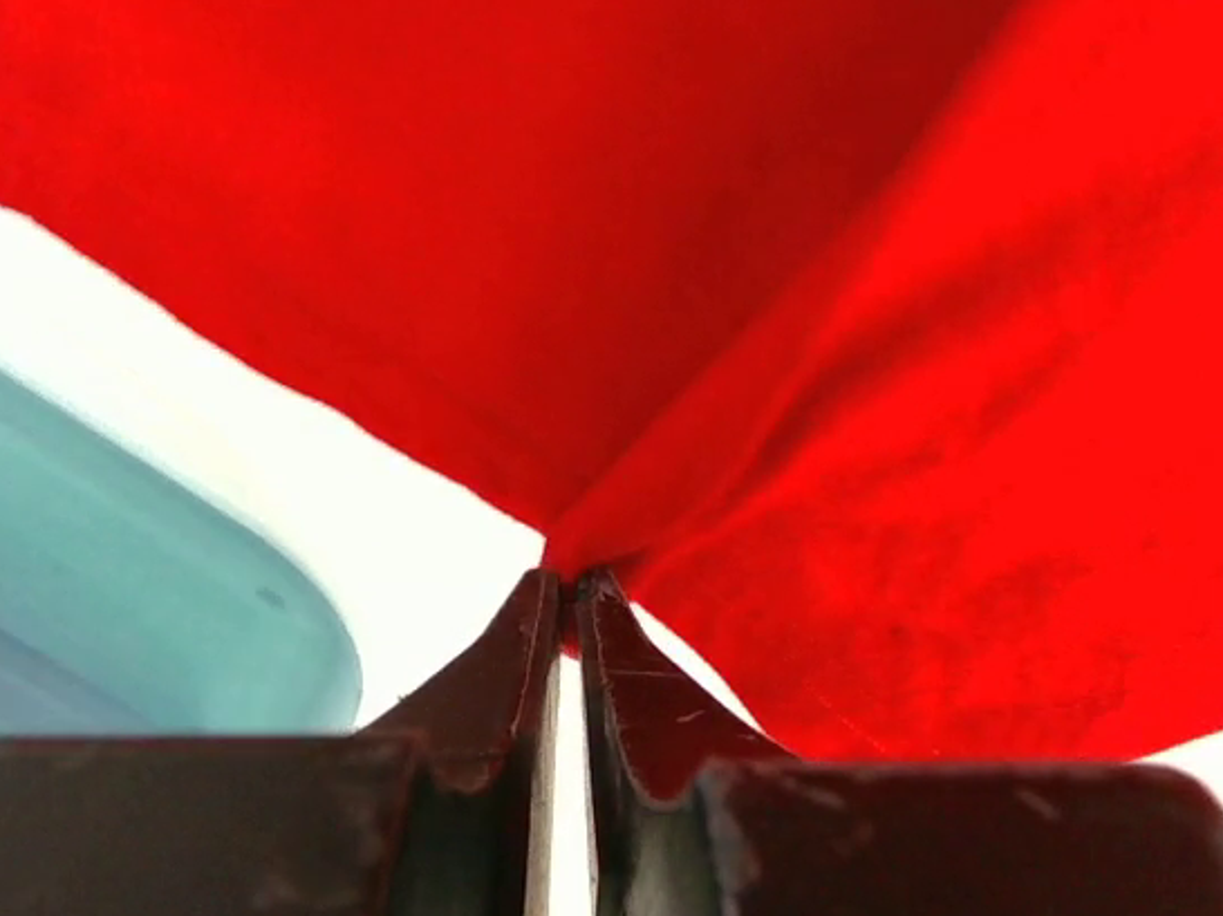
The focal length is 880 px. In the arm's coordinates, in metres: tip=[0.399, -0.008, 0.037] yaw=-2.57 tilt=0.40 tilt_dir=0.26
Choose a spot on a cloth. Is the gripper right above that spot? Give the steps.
Cloth: pixel (733, 254)
Where the gripper would land: (595, 536)
Offset right in the image ≈ 0.017 m
Offset up in the image ≈ 0.056 m
Image right, in the arm's axes = (cos(yaw), sin(yaw)) = (cos(-2.57), sin(-2.57)) = (-0.841, -0.541)
Image up, in the arm's axes = (-sin(yaw), cos(yaw)) = (0.541, -0.841)
Move = offset right × image right + offset up × image up = 0.017 × (-0.841, -0.541) + 0.056 × (0.541, -0.841) = (0.016, -0.056) m
Goal = tip + move = (0.399, -0.008) + (0.016, -0.056) = (0.415, -0.064) m
Length of the move = √(0.016² + (-0.056)²) = 0.058 m
Lined up (within 0.02 m)? 0.058 ≥ 0.02, so no
